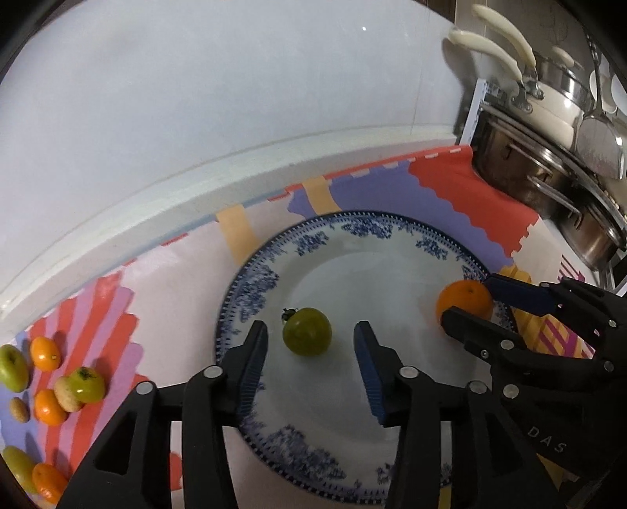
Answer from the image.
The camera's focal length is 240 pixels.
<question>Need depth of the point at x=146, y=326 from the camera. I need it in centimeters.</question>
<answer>14.5 cm</answer>
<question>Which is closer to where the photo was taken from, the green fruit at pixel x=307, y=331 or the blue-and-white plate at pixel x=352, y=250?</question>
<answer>the green fruit</answer>
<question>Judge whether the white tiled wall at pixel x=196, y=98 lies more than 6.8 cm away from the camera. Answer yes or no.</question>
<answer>yes</answer>
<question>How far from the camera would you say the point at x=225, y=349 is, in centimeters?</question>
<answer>12.8 cm</answer>
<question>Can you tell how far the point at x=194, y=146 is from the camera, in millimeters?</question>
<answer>158 mm</answer>
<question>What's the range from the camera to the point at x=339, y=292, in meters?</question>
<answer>0.165 m</answer>
